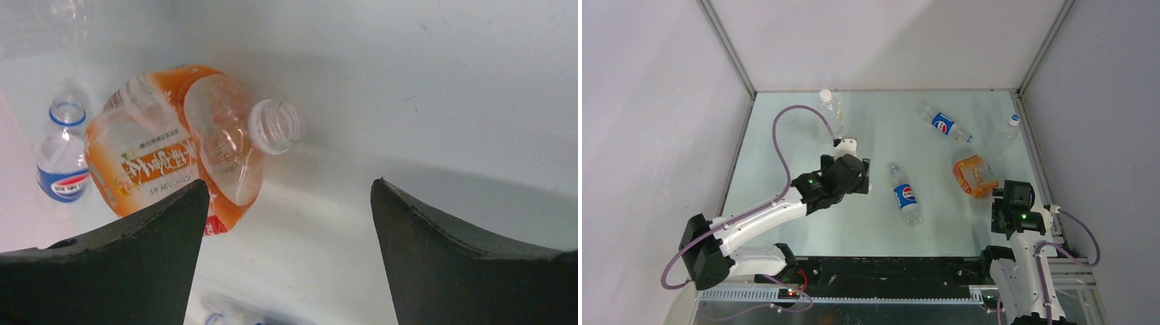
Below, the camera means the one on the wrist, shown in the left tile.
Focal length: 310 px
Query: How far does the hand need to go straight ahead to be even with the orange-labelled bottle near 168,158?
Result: 5.0 centimeters.
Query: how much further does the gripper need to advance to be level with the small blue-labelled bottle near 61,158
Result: 13.3 centimeters.
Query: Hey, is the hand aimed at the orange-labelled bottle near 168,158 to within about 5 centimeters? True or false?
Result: False.
